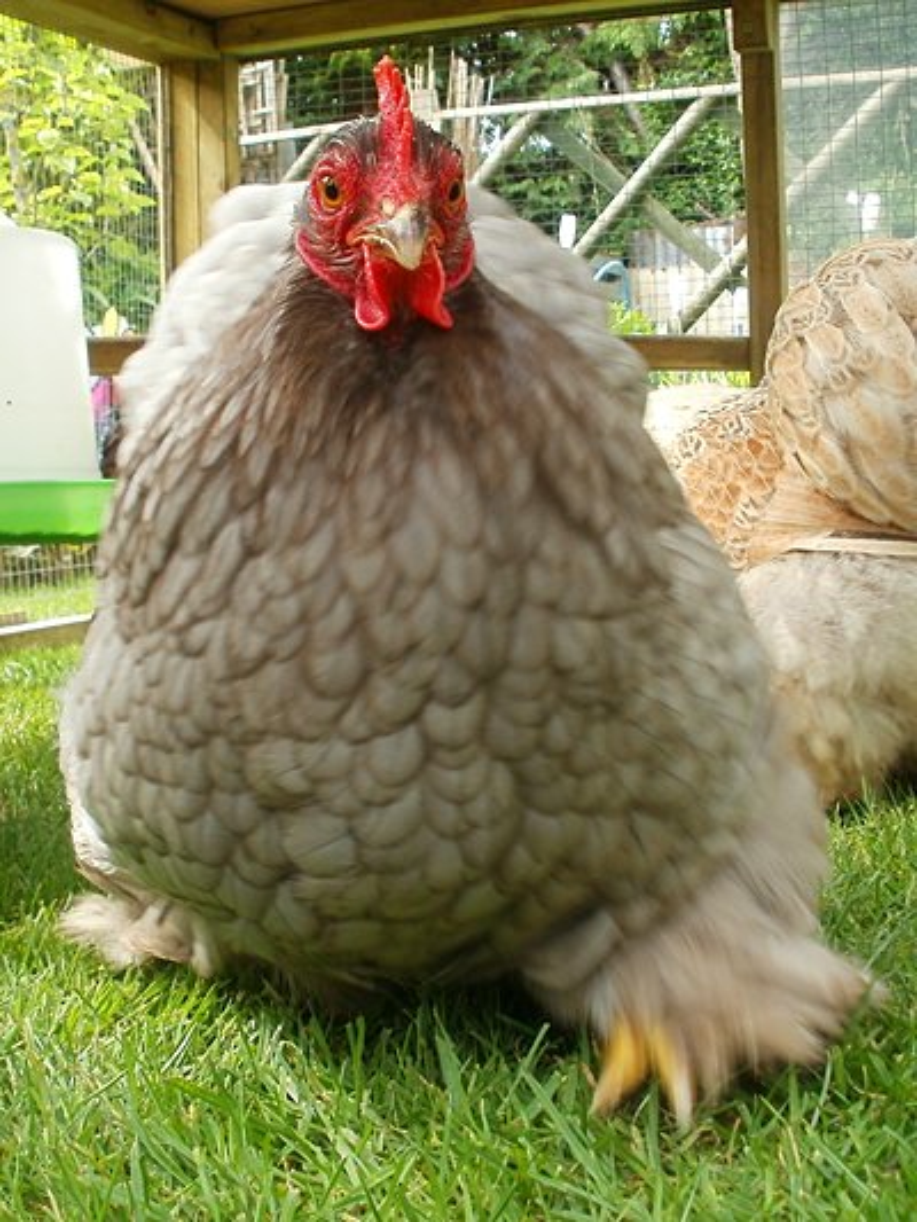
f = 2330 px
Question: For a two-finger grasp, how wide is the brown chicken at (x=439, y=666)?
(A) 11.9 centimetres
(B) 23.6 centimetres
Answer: B

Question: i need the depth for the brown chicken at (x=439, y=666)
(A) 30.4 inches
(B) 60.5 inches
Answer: A

